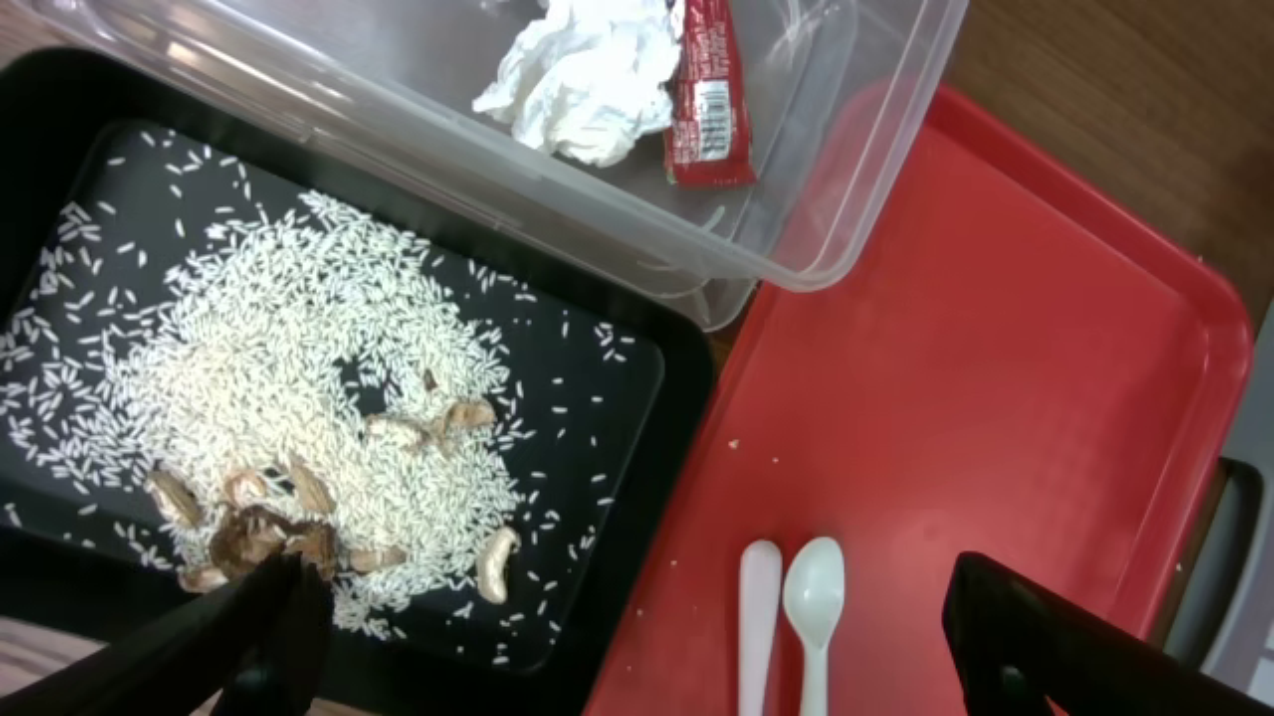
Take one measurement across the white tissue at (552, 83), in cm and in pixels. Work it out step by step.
Real size ≈ 6.8 cm
Endpoints: (492, 83), (663, 83)
Size in the image = 663 − 492 = 171 px
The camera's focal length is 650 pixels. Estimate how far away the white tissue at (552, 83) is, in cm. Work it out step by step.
Depth = focal length × real size ÷ size in the image = 650 × 6.8 ÷ 171 = 25.8 cm
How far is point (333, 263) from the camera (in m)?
0.267
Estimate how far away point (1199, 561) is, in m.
0.385
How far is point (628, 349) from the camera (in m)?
0.300
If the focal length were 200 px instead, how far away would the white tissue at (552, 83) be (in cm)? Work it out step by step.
Depth = focal length × real size ÷ size in the image = 200 × 6.8 ÷ 171 = 8.0 cm
